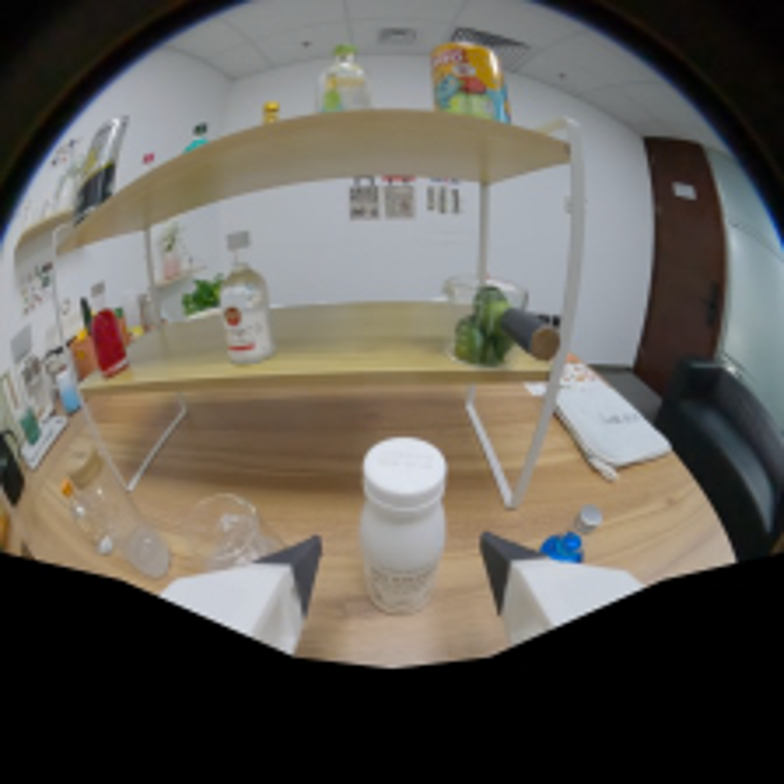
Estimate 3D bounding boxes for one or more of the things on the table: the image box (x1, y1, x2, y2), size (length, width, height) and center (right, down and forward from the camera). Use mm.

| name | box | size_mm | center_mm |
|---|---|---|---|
| white plastic bottle | [360, 438, 448, 612] | [43, 41, 150] | [6, 101, 171] |

